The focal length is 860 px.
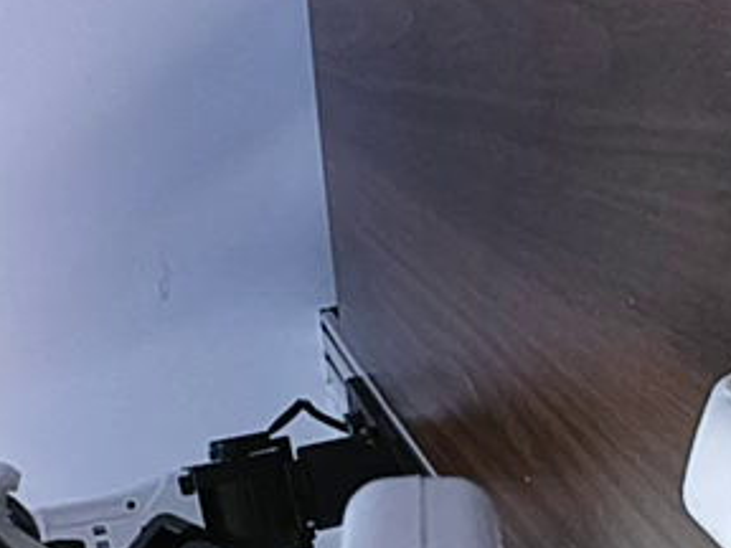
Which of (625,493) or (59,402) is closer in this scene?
(625,493)

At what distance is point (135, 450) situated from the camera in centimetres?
76.5

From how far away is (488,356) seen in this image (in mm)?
398

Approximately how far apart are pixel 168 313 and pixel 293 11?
27.7cm

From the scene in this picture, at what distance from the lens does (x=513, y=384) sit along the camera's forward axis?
374 mm

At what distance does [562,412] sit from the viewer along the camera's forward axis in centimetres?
33.2

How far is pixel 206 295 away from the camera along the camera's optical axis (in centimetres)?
73.8

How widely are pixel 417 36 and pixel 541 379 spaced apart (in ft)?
0.597

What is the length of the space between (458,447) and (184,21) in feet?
1.337

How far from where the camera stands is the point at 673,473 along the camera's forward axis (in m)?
0.255

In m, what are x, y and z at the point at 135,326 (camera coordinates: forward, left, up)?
(0.731, 0.200, -0.046)

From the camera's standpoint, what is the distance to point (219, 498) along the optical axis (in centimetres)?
54.9

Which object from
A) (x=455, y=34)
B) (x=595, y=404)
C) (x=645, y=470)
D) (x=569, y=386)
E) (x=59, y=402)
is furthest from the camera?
(x=59, y=402)

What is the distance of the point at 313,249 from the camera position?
29.39 inches

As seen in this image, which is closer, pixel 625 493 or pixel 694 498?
pixel 694 498

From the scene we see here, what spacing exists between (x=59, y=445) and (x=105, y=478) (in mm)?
53

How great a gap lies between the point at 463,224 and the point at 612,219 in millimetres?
141

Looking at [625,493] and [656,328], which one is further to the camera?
[625,493]

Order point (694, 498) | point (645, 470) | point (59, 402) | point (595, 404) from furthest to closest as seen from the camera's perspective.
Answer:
point (59, 402) → point (595, 404) → point (645, 470) → point (694, 498)

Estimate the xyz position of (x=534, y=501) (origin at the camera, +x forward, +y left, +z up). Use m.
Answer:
(0.375, -0.075, -0.103)

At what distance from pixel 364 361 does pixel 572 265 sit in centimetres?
38.1

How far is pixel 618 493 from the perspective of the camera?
295 millimetres

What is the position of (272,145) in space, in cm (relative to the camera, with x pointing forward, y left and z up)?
(71.2, 7.8, 10.7)
